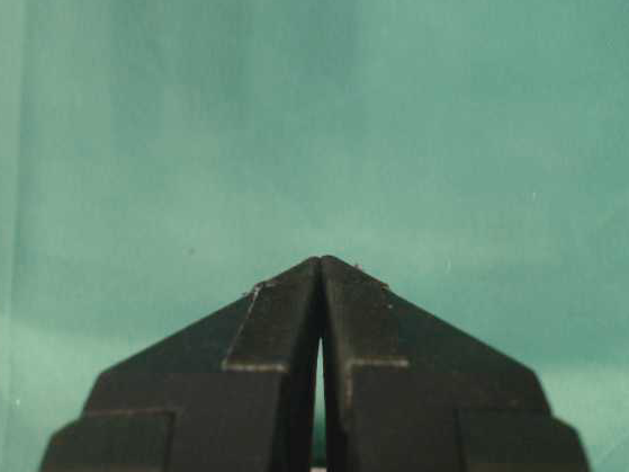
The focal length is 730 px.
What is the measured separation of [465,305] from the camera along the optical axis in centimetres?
27.8

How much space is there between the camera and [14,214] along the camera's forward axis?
261mm

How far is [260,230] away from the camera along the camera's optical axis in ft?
0.88

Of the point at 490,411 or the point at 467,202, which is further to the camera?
the point at 467,202

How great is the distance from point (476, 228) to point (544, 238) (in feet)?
0.09

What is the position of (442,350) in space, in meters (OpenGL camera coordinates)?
(0.014, -0.013, -0.082)

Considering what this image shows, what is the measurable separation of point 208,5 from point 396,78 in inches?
2.74

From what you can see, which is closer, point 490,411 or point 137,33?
point 490,411

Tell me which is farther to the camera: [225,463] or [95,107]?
[95,107]

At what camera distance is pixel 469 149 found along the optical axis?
10.45 inches

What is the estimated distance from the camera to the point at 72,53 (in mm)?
251

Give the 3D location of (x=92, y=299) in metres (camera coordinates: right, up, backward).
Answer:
(-0.081, -0.023, -0.269)

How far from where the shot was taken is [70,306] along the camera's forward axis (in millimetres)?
269

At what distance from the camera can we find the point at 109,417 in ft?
0.21

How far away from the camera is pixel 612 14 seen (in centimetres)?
25.9

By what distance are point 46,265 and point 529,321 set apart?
0.18 metres

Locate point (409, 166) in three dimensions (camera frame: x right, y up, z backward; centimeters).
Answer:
(3.4, 2.5, -26.5)

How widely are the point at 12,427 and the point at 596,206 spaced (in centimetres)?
23.5

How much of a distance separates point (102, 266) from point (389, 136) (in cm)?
11.4

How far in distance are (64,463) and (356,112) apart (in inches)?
8.36

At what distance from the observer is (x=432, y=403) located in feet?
0.23
